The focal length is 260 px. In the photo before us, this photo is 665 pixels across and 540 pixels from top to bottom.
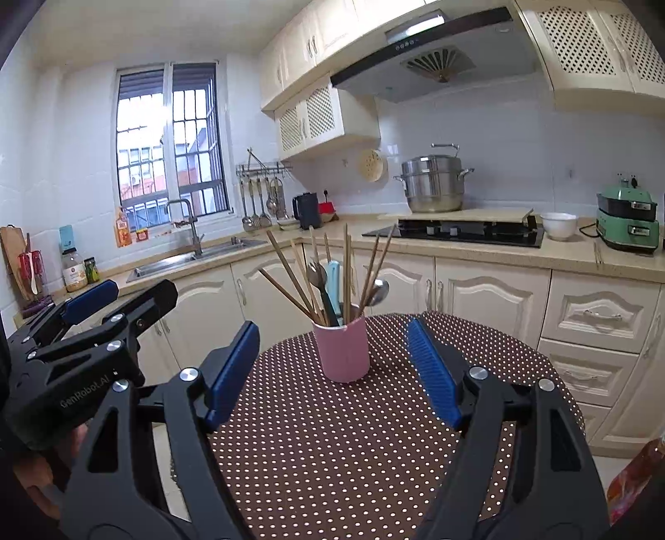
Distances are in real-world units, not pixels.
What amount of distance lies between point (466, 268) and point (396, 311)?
15.24 inches

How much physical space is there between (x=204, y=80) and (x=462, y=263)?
218.2 cm

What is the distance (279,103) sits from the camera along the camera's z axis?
166.3 centimetres

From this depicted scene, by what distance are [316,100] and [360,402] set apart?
64.74 inches

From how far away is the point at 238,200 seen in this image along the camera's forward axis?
5.783 feet

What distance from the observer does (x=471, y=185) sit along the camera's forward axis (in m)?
1.182

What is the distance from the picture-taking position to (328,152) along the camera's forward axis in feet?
5.921

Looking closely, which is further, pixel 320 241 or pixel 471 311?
pixel 320 241

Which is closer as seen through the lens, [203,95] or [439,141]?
[439,141]

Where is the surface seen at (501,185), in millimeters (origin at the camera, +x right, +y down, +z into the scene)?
(836, -351, 1051)

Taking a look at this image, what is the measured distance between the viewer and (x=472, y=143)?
3.617 ft

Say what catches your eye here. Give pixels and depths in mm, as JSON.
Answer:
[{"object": "pink cup", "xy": [343, 353], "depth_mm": 368}]

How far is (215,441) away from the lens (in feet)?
0.836

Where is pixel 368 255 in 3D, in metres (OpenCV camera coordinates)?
(0.143, -0.003, 1.095)

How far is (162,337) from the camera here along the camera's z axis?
0.962 m

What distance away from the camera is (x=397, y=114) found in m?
1.381

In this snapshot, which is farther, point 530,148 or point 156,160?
point 156,160

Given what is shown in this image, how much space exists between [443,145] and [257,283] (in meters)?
1.129
